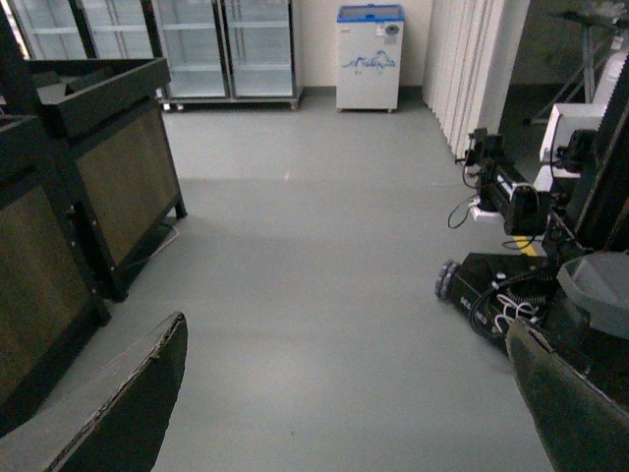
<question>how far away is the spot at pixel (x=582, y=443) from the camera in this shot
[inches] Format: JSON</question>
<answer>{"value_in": 3.0}</answer>
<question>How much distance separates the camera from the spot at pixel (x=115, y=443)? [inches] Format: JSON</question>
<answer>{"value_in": 2.8}</answer>
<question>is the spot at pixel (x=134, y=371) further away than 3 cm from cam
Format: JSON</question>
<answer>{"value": true}</answer>
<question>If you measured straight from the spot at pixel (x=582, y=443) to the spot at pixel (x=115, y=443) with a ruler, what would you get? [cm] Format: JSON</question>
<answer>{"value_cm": 8.9}</answer>
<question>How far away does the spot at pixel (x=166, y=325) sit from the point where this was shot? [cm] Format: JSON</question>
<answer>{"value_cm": 9.0}</answer>
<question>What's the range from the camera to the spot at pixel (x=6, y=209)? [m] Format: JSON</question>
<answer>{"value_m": 0.932}</answer>
